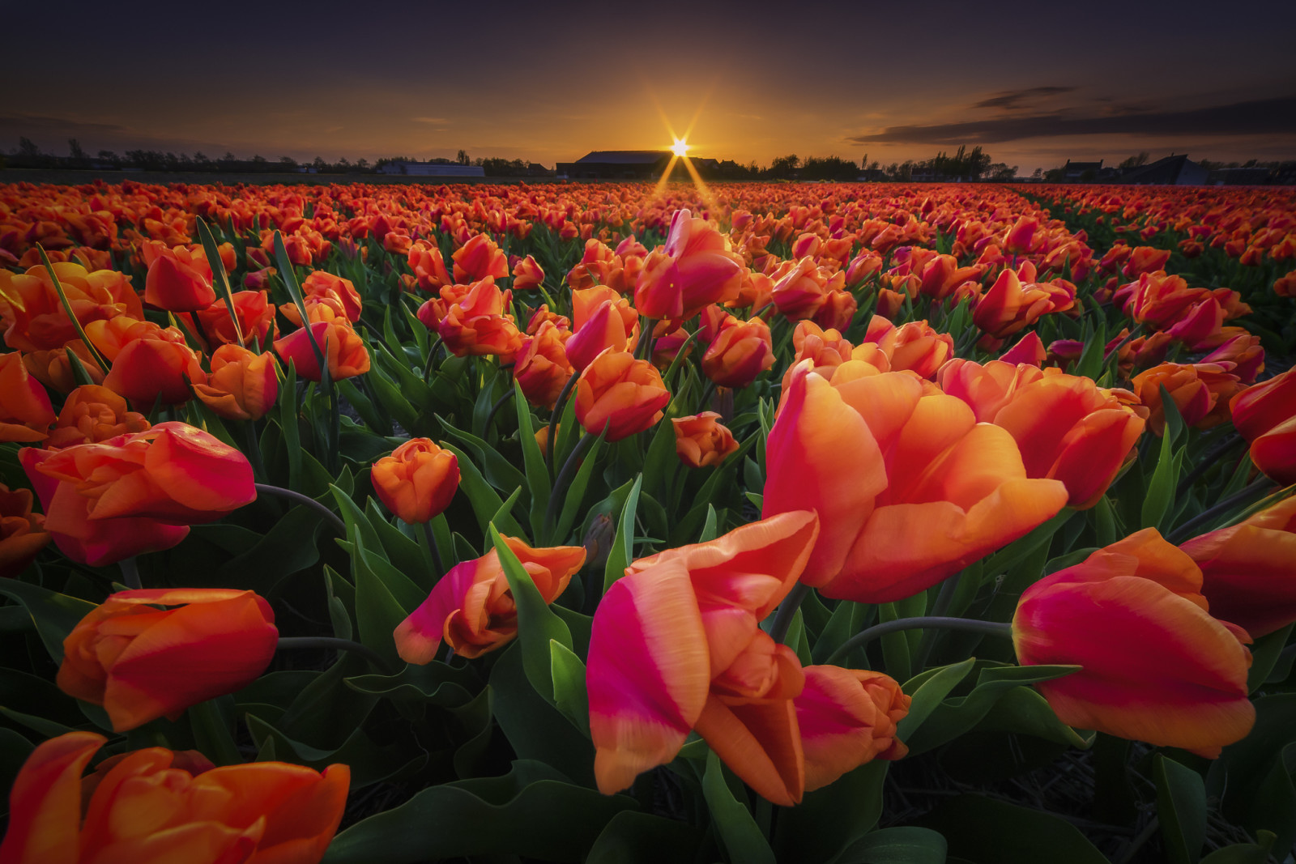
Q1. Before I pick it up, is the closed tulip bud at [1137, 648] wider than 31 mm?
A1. yes

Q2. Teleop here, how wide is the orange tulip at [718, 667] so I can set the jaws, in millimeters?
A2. around 79 mm

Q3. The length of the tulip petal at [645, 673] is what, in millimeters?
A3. around 60 mm

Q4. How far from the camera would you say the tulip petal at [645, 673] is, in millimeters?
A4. around 182 mm

